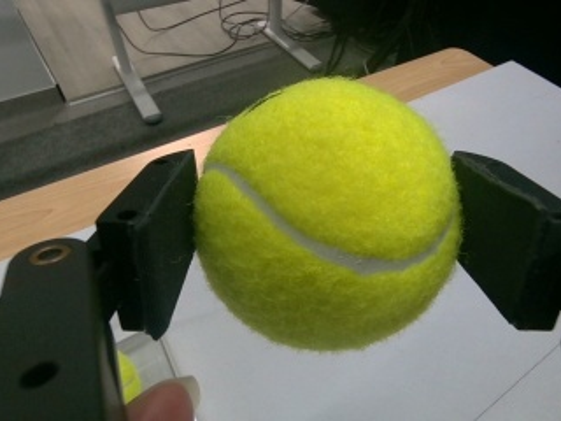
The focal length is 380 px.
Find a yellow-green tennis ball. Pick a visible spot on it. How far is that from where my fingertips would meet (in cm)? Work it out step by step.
Where the fingertips would meet: pixel (314, 194), depth: about 10.8 cm
Yellow-green tennis ball: pixel (326, 207), depth: about 8.2 cm
Forward = object depth - fingertip depth = 8.2 - 10.8 = -2.6 cm
Right of the fingertips: about 0.2 cm
Down from the fingertips: about 0.4 cm
Distance = sqrt(forward^2 + right^2 + down^2) = sqrt((-2.6)^2 + 0.2^2 + 0.4^2) = 2.6 cm
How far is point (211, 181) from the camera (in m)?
0.097
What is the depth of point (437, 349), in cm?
28.9
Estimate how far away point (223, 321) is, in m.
0.295
